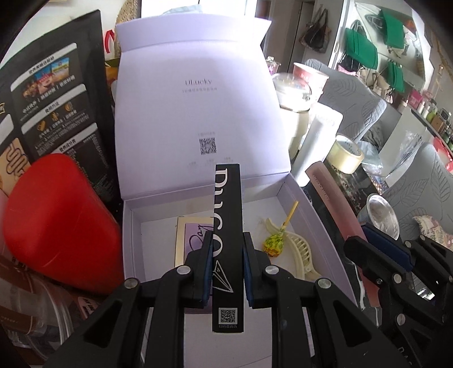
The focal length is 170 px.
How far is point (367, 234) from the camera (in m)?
0.09
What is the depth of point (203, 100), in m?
0.19
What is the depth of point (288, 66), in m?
2.18
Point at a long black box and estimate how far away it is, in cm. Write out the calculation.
Pixel: (228, 239)
Edges: (213, 248), (242, 248)
Size in pixels = 242 - 213 = 29 px
Actual size ≈ 1.8 cm
Depth = focal length × actual size / size in pixels = 170 × 1.8 / 29 = 10.6 cm
